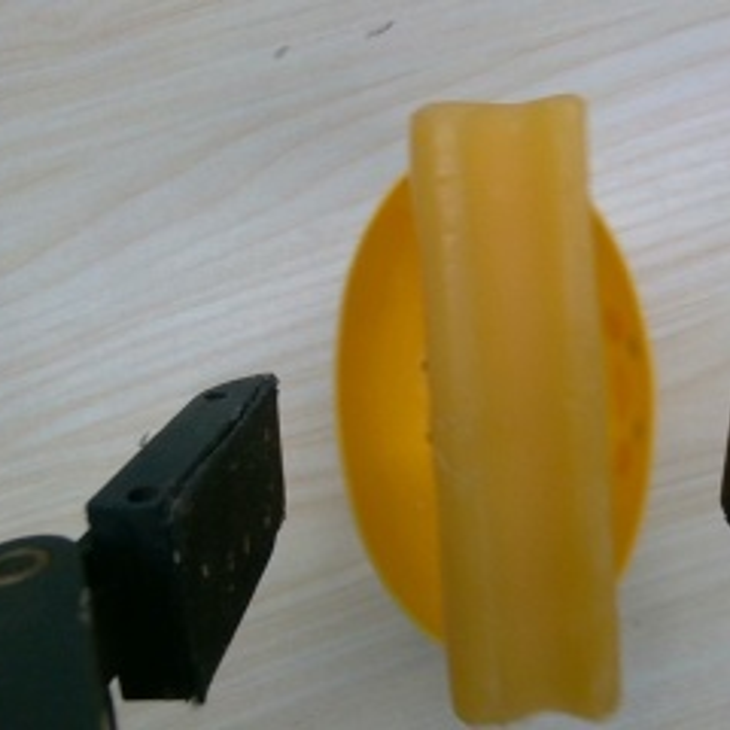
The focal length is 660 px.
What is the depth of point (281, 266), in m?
0.21
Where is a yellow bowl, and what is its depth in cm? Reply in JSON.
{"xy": [384, 403], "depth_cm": 16.7}
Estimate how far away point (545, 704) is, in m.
0.12
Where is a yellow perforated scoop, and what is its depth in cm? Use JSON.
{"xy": [521, 670], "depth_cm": 11.8}
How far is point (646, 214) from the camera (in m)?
0.22
